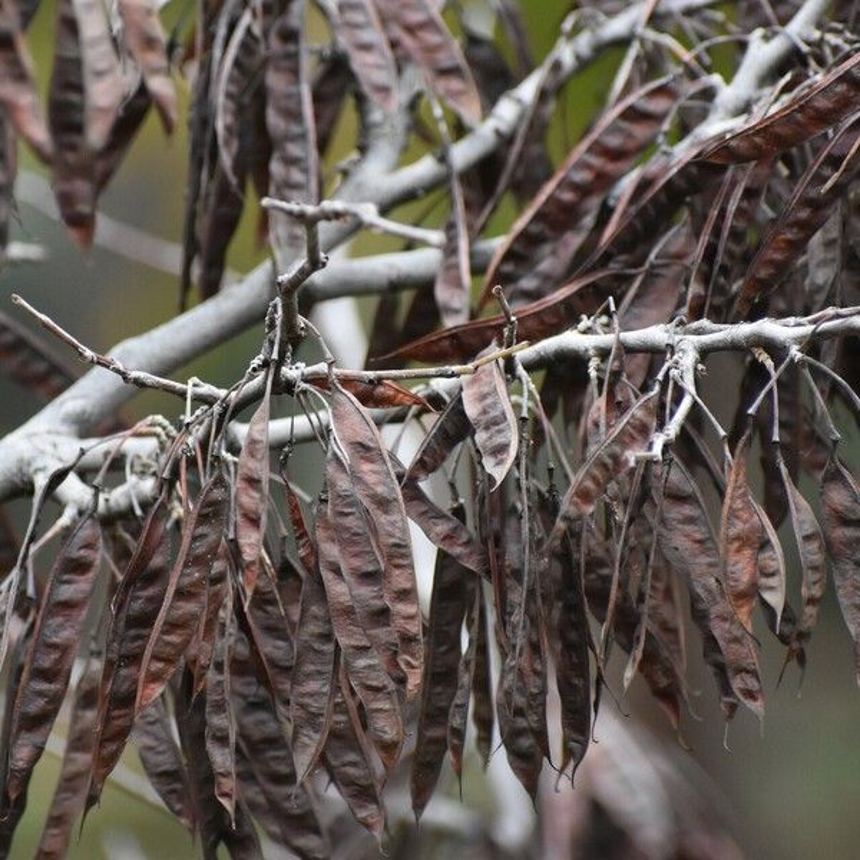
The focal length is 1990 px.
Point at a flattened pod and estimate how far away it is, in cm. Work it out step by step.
Pixel: (383, 523)
Edges: (337, 386), (414, 693)
Size in pixels = √((414 - 337)² + (693 - 386)²) = 317 px
Real size ≈ 8.2 cm
Depth = focal length × real size / size in pixels = 1990 × 8.2 / 317 = 51.5 cm
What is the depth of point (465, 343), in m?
0.63
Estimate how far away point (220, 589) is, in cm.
52.5
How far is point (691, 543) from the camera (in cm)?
53.1
